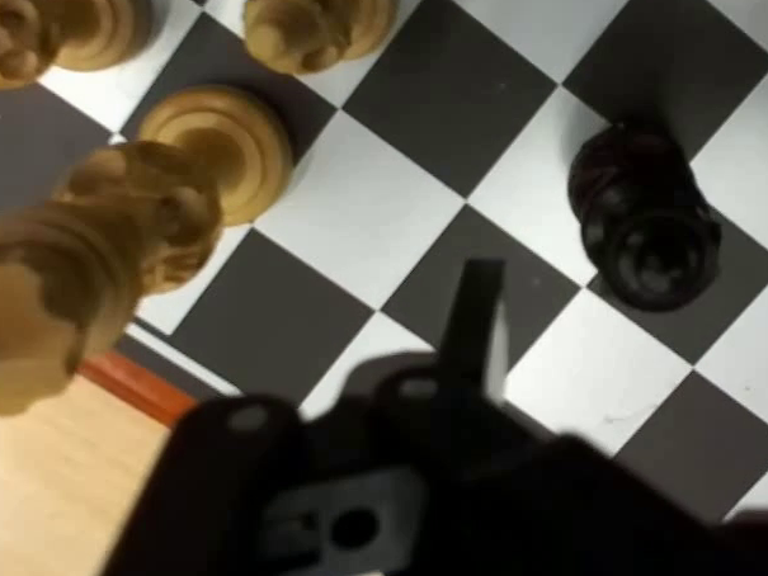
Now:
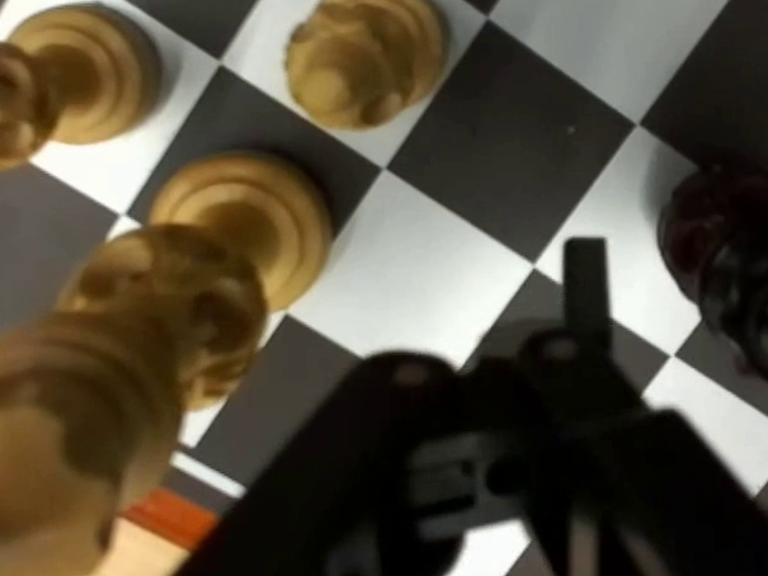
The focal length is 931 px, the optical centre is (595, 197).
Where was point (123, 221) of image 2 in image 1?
[115, 136]
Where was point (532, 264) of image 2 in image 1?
[464, 200]
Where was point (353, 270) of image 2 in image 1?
[311, 192]
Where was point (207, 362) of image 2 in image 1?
[167, 253]
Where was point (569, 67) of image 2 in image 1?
[502, 32]
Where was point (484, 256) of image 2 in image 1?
[423, 190]
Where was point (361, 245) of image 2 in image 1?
[318, 171]
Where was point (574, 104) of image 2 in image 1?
[506, 64]
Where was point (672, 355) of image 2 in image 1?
[583, 287]
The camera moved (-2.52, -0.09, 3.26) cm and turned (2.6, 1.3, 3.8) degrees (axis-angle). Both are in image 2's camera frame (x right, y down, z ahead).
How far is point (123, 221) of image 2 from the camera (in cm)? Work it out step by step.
In image 1: (115, 136)
Lens distortion: small
With the camera's turn undone = (115, 136) rotated by (-2.6, -1.3, -3.8) degrees = (87, 211)
Shift in x = 87 - 123 = -36 px
Pixels from centre = 87 - 595 = -508 px
Depth = (focal length * move right - pixels from centre * move ahead) / shift = (931 * (-2.52) - (-508) * 3.26) / (-36) = (-2346.12 - (-1656.08)) / (-36) = -690.04 / (-36) = 19.2 cm
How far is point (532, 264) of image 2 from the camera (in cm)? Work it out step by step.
In image 1: (464, 200)
Lens distortion: small
With the camera's turn undone = (464, 200) rotated by (-2.6, -1.3, -3.8) degrees = (444, 252)
Shift in x = 444 - 532 = -88 px
Pixels from centre = 444 - 595 = -151 px
Depth = (focal length * move right - pixels from centre * move ahead) / shift = (931 * (-2.52) - (-151) * 3.26) / (-88) = (-2346.12 - (-492.26)) / (-88) = -1853.86 / (-88) = 21.1 cm
